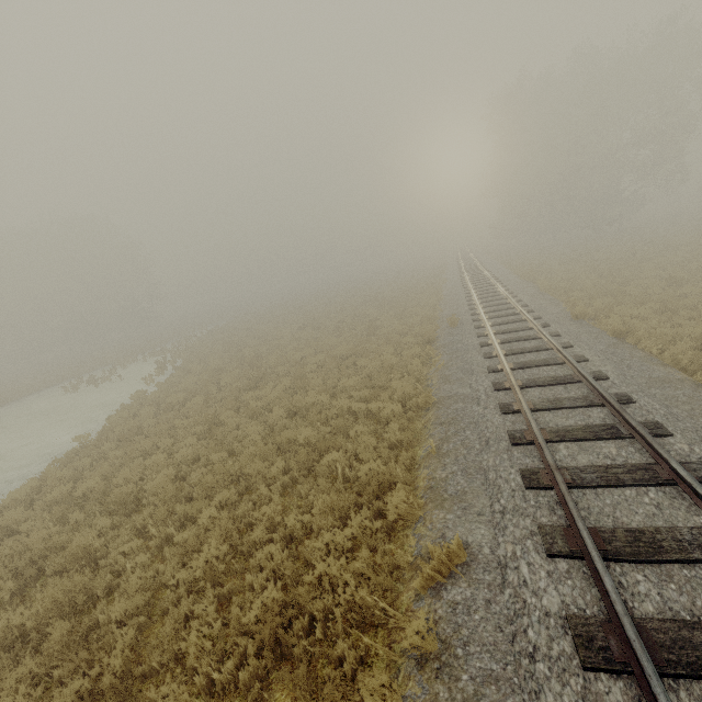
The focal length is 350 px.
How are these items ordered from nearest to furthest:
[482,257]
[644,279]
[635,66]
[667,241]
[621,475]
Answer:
[621,475], [644,279], [667,241], [635,66], [482,257]

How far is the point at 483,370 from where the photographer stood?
33.8 ft

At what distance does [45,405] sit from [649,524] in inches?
1257

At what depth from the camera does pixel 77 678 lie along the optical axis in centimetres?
442

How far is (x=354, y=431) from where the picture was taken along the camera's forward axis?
912 centimetres

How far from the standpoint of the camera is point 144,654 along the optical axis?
511 cm

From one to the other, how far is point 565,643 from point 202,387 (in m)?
16.7

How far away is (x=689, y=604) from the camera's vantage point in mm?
3539

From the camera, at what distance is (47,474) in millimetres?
10547

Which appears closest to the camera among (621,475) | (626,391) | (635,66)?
(621,475)

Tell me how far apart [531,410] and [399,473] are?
3.16 metres

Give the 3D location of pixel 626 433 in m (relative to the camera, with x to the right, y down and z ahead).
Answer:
(4.80, 1.44, 6.10)

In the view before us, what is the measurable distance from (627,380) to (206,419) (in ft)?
39.6

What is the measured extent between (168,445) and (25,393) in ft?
86.7

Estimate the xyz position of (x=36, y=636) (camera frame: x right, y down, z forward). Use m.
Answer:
(-5.02, 4.56, 5.60)

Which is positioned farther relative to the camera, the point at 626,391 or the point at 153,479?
the point at 153,479

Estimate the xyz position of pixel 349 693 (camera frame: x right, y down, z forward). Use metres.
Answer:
(-0.02, 3.59, 3.67)

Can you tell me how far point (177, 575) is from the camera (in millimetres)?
5883

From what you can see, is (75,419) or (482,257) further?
(482,257)

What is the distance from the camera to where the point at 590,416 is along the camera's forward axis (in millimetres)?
6941

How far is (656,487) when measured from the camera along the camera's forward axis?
16.3 ft
